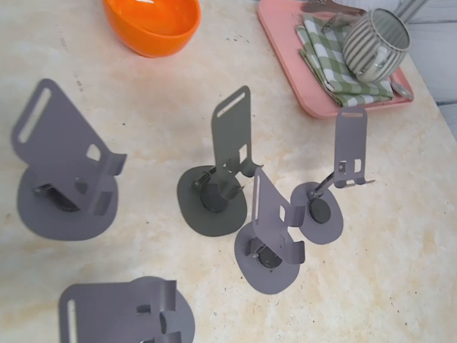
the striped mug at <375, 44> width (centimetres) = 9.5
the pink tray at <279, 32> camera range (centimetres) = 49.5
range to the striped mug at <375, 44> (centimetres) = 46.5
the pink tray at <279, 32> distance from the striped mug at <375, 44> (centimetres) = 15.0
